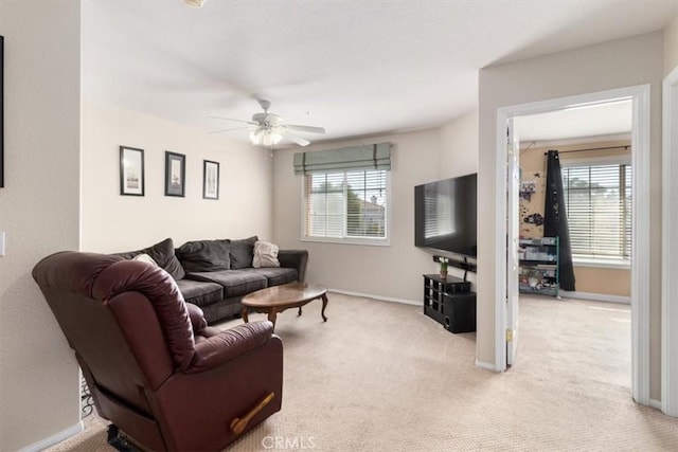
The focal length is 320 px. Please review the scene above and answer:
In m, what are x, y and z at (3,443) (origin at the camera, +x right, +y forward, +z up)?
(-1.59, 1.50, -1.03)

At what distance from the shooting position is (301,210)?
5445 millimetres

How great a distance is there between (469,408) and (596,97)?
89.0 inches

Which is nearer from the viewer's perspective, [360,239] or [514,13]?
[514,13]

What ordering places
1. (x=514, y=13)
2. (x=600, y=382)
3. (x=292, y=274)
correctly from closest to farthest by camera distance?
(x=514, y=13), (x=600, y=382), (x=292, y=274)

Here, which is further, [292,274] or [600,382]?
[292,274]

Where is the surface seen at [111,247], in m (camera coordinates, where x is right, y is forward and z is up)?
(-2.52, 3.51, -0.23)

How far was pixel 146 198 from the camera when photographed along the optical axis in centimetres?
386

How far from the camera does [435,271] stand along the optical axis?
4.37m

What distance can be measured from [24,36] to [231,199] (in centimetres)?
348

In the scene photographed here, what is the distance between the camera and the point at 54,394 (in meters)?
1.67

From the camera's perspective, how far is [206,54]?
92.8 inches

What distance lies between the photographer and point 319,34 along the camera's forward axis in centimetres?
210

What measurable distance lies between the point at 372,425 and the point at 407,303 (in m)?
2.77

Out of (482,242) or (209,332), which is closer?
(209,332)

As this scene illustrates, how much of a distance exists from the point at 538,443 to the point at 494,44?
8.18 ft

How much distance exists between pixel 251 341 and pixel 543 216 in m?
5.09

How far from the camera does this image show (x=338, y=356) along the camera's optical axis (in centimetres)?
279

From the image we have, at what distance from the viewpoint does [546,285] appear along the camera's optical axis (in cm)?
498

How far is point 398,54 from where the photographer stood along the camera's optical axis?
93.0 inches

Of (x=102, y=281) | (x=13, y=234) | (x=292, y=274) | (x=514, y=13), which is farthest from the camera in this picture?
(x=292, y=274)

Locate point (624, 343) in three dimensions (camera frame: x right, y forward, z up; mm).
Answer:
(2838, 3150, -1169)

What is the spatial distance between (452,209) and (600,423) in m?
2.16
